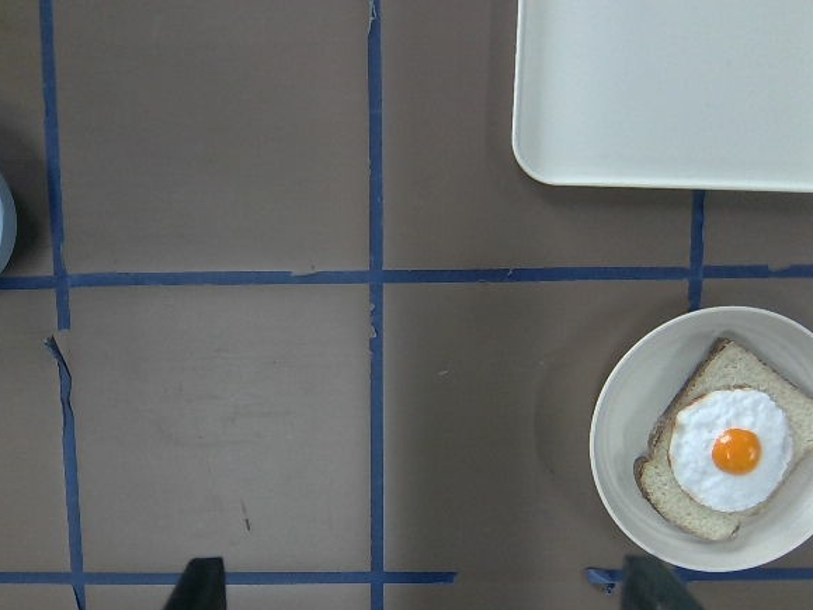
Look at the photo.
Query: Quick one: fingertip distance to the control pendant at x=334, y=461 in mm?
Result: I can't spot any control pendant.
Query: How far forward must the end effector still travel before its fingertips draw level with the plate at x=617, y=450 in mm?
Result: approx. 332 mm
